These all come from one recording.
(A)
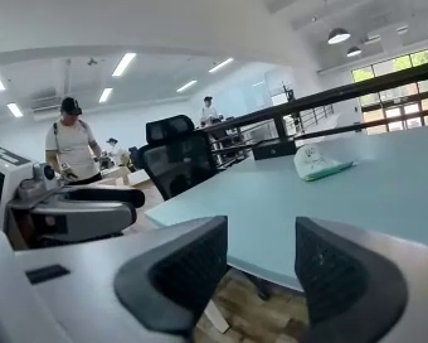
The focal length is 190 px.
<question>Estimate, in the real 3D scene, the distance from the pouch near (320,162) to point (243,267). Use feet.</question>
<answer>approximately 1.4 feet</answer>
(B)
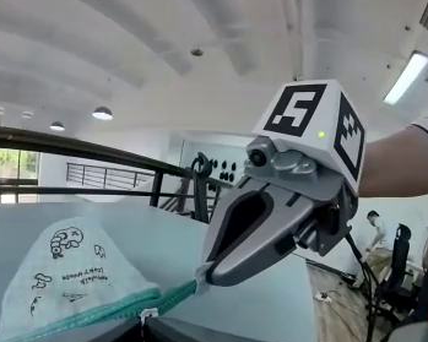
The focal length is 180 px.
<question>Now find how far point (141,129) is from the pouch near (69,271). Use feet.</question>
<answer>approximately 19.7 feet</answer>
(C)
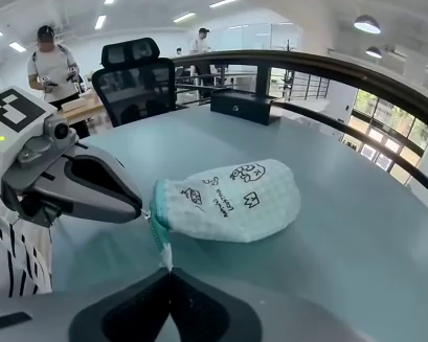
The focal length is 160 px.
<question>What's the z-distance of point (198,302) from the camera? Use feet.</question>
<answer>approximately 0.2 feet</answer>
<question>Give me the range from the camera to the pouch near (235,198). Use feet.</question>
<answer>approximately 0.6 feet</answer>
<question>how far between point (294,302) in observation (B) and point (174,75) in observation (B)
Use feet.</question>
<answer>approximately 19.1 feet</answer>
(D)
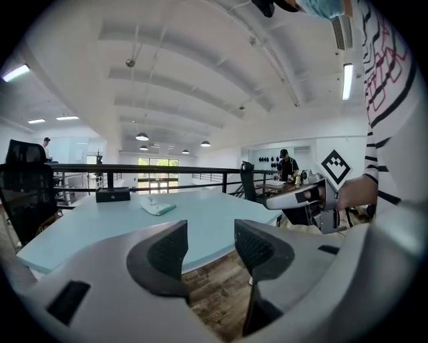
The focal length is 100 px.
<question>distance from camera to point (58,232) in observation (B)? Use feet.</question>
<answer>approximately 0.5 feet</answer>
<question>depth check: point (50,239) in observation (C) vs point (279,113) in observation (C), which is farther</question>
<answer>point (279,113) in observation (C)</answer>
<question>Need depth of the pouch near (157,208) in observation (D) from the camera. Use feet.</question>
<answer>approximately 1.6 feet</answer>
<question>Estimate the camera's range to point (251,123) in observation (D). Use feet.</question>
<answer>approximately 15.6 feet</answer>
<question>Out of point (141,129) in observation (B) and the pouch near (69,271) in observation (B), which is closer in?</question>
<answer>the pouch near (69,271) in observation (B)</answer>
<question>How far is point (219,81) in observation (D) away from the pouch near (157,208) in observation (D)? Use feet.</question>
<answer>approximately 13.2 feet</answer>
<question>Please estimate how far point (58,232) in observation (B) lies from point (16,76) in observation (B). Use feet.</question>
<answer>approximately 20.7 feet</answer>
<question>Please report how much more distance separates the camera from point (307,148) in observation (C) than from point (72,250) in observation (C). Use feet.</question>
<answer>approximately 1.0 feet</answer>
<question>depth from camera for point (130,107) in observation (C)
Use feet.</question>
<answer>approximately 3.0 feet</answer>
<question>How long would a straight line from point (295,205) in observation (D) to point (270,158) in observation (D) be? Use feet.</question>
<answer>approximately 21.0 feet</answer>
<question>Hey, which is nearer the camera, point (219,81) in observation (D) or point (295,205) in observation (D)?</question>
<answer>point (295,205) in observation (D)</answer>
